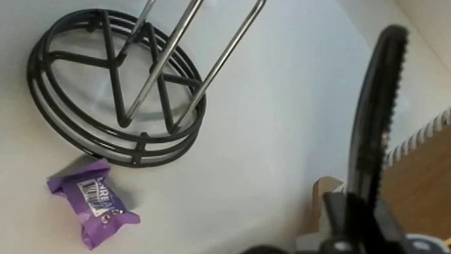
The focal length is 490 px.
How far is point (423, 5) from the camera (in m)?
1.007
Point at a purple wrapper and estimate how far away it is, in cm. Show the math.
Position in the image: (101, 210)
Opposite edges: (75, 170), (112, 234)
Apparent size = √((112 − 75)² + (234 − 170)²) = 74 px
Physical size ≈ 6.0 cm
Distance = focal length × physical size ÷ apparent size = 490 × 6.0 ÷ 74 = 39.7 cm
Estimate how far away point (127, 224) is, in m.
0.408
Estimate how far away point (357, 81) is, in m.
0.763
